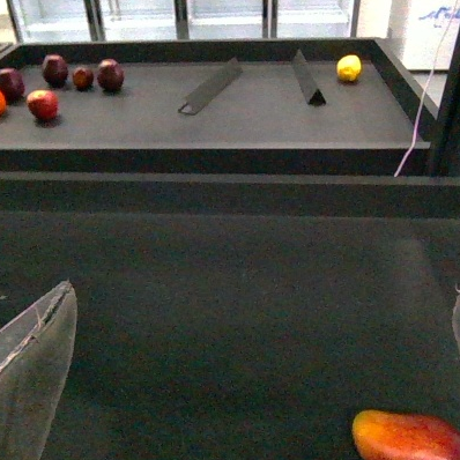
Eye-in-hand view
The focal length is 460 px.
Relative to the gripper's current aim, how far over and up or down is the oblong orange-yellow fruit at (417, 443)? No need to be exact. Right: 7 inches, down: 13 inches
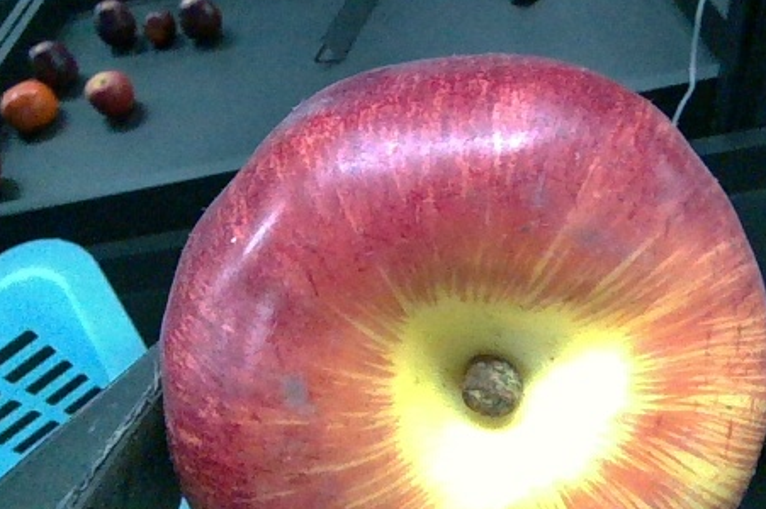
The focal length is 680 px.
Relative to the gripper's current aim, how far over and up or down is the apple? No need to be exact. Right: 0 inches, up: 1 inch
